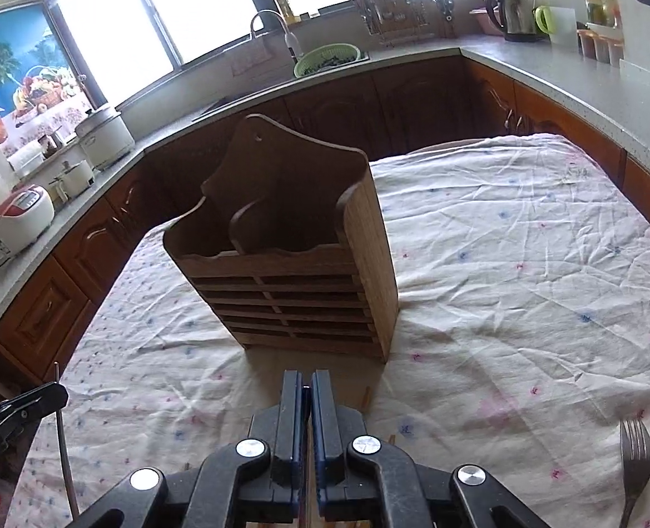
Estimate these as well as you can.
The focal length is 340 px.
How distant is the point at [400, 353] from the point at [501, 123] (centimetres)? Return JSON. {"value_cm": 93.8}
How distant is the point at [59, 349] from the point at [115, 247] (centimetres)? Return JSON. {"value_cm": 47.9}
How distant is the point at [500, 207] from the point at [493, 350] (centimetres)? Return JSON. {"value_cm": 19.0}
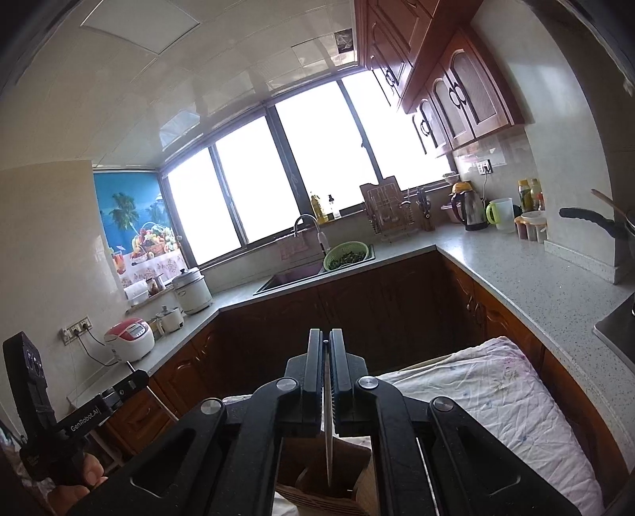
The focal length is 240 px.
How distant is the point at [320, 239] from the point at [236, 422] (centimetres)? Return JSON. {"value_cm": 168.4}
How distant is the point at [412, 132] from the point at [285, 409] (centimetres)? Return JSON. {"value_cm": 201.6}
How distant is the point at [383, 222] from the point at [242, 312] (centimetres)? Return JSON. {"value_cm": 110.4}
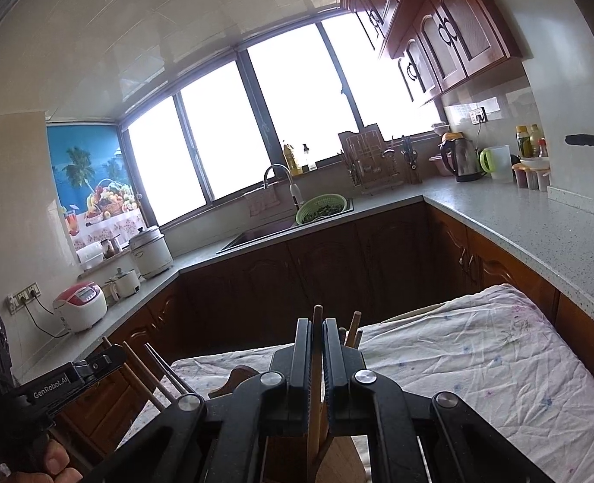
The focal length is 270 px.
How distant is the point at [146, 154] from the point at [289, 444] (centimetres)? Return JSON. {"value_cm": 260.6}
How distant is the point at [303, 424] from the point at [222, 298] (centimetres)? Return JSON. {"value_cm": 152.4}
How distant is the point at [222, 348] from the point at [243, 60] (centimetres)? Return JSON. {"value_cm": 217.5}
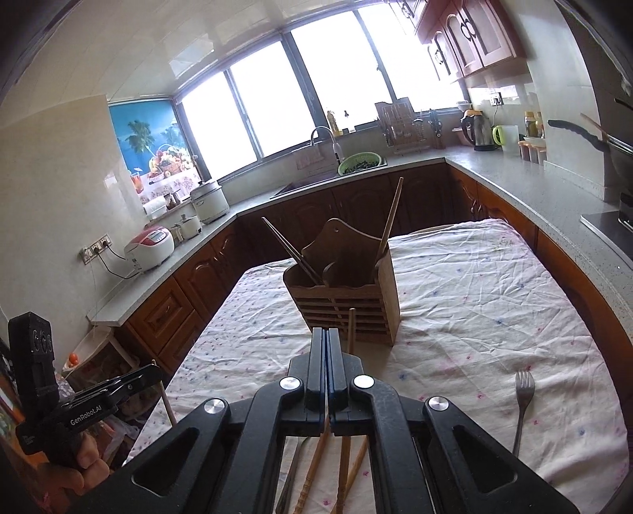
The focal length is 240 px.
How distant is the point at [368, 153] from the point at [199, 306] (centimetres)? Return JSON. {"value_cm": 147.2}
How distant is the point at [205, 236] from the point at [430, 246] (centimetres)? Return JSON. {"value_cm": 130.8}
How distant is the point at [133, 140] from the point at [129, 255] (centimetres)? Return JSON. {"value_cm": 113.9}
